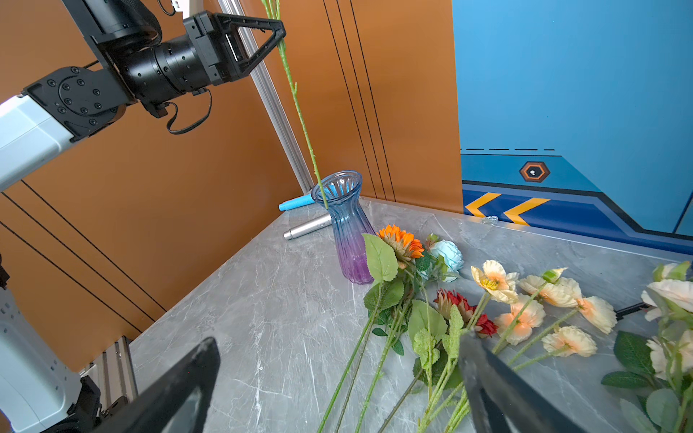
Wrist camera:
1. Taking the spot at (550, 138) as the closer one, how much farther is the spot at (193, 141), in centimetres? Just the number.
28.5
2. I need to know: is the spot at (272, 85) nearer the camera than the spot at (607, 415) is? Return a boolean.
False
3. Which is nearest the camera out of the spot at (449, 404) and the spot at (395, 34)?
spot at (449, 404)
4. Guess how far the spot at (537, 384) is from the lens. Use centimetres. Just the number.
32.2
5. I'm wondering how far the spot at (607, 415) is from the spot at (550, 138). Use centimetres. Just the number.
38.3
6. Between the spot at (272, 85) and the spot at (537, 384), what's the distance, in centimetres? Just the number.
95.1
